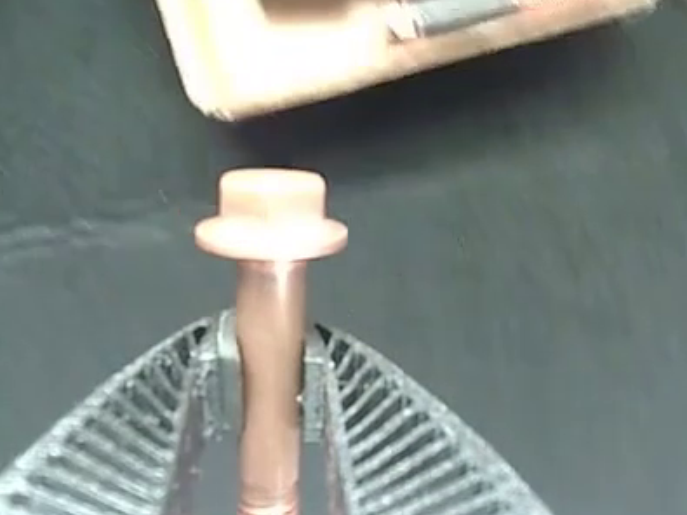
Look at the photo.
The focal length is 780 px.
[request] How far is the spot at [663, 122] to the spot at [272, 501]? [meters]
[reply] 0.226 meters.
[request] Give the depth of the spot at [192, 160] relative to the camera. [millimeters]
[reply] 314 millimeters.
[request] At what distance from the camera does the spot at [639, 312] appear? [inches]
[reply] 11.5 inches.
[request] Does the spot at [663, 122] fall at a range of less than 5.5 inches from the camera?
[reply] No.
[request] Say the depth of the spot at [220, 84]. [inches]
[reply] 11.8 inches.
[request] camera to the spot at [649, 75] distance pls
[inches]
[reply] 11.6 inches.
